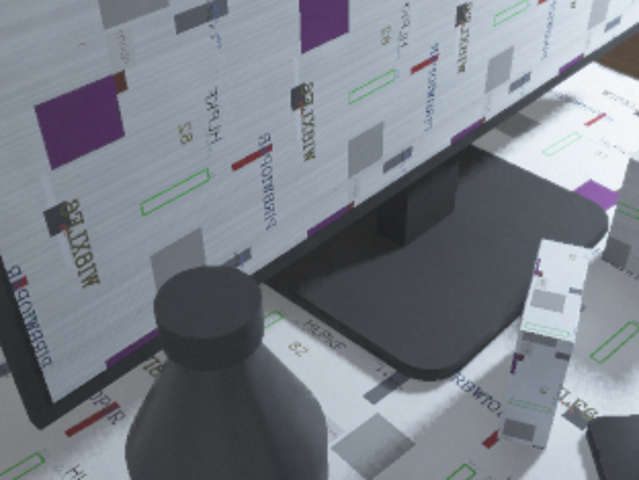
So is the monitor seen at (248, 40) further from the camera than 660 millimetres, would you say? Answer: no
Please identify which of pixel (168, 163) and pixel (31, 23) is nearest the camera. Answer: pixel (31, 23)
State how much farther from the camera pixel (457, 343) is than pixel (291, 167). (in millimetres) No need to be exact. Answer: 73
